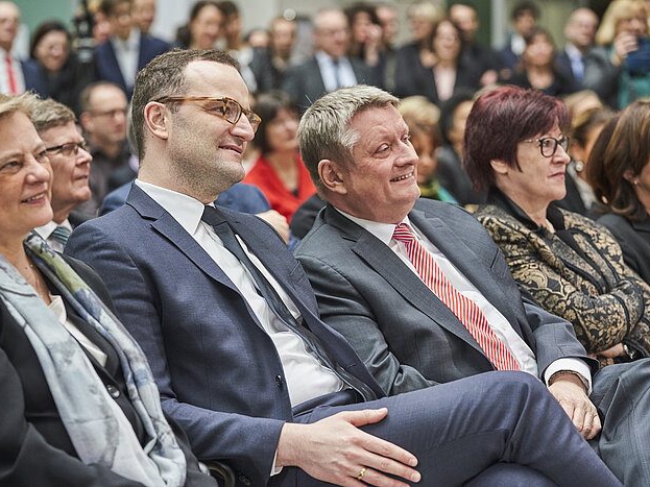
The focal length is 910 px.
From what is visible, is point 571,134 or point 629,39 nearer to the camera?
point 571,134

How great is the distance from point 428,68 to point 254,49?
1.38 metres

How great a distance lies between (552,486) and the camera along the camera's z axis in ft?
6.61

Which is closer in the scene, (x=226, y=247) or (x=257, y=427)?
(x=257, y=427)

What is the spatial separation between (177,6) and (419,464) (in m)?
7.99

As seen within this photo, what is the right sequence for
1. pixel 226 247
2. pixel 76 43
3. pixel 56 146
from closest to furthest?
pixel 226 247 < pixel 56 146 < pixel 76 43

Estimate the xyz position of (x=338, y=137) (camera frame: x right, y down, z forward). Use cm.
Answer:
(4, -30, 258)

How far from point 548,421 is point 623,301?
35.8 inches

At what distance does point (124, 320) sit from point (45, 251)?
247 millimetres

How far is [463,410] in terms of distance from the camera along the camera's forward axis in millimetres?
1989

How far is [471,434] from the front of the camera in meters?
1.98

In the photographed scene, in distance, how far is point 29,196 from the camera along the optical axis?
70.5 inches

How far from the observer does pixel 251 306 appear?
2.22 m

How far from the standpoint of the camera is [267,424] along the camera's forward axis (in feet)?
6.48

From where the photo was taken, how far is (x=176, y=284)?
2082 millimetres

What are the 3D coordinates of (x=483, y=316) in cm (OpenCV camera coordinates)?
(44, 20, 253)

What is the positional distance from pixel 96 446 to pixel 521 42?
756 centimetres

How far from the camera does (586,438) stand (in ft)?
7.57

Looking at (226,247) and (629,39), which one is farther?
(629,39)

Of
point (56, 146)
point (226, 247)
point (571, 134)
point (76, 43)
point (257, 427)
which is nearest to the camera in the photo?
point (257, 427)

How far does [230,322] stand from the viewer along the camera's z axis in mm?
2090

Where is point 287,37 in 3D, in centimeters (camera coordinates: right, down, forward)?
(-30, -167, 740)

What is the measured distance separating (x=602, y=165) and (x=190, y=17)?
12.7ft
